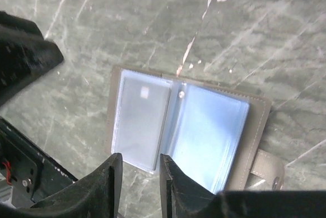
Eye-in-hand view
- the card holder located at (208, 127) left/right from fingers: Right 2.2 inches
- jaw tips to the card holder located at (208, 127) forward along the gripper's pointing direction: 2.2 inches
